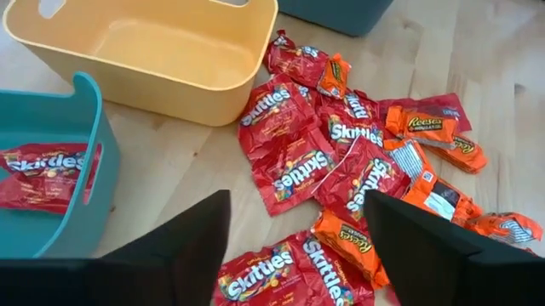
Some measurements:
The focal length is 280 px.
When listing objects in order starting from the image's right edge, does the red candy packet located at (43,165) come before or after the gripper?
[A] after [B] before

[A] after

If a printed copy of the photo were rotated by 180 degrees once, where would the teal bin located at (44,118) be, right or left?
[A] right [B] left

[A] right

